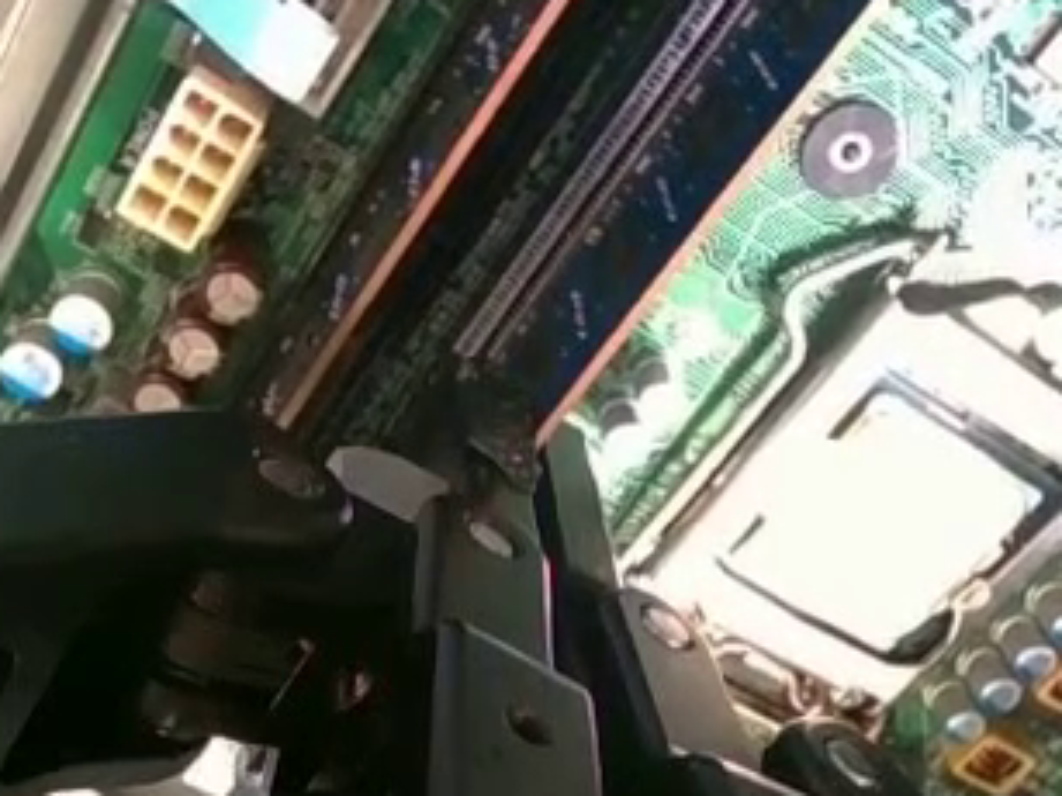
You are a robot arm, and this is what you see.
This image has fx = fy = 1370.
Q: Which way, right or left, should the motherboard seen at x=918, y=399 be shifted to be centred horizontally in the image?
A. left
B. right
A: A. left
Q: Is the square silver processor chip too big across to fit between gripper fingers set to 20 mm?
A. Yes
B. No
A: A. Yes
